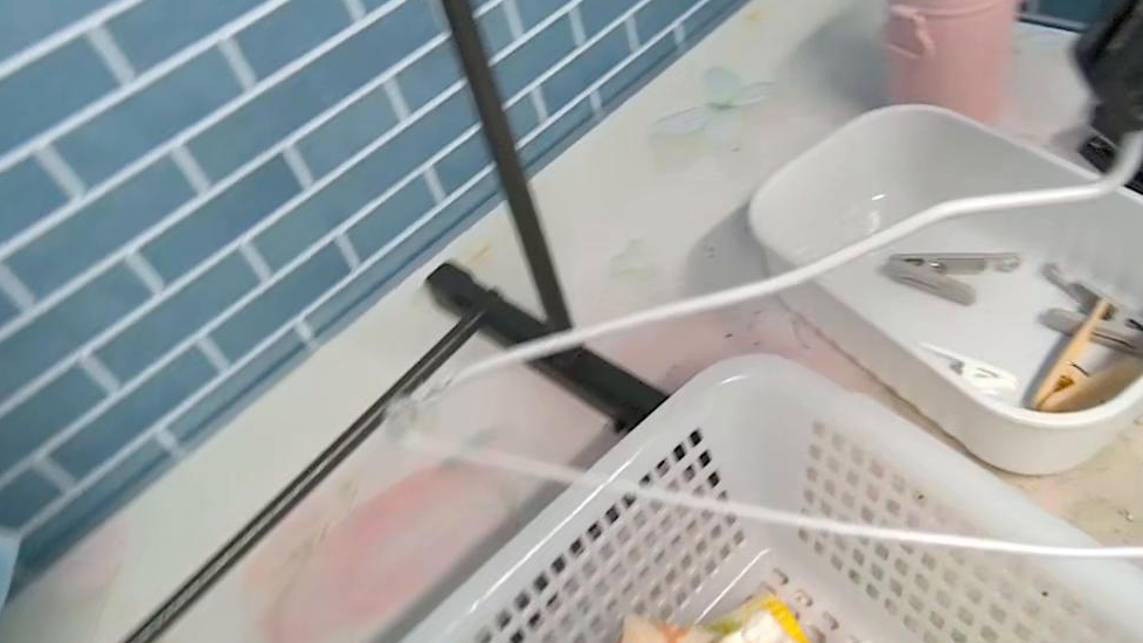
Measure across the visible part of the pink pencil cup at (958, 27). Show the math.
Physical span ≈ 8.5 cm
Edges: (889, 17), (1011, 36)
Span in pixels = √((1011 − 889)² + (36 − 17)²) = 123 px
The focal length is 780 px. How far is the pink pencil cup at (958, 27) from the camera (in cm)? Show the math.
Depth = focal length × physical span ÷ span in pixels = 780 × 8.5 ÷ 123 = 53.9 cm
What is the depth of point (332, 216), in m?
0.611
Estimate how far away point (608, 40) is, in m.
0.738
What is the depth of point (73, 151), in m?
0.472
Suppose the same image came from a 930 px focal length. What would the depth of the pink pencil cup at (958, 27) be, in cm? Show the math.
Depth = focal length × physical span ÷ span in pixels = 930 × 8.5 ÷ 123 = 64.3 cm
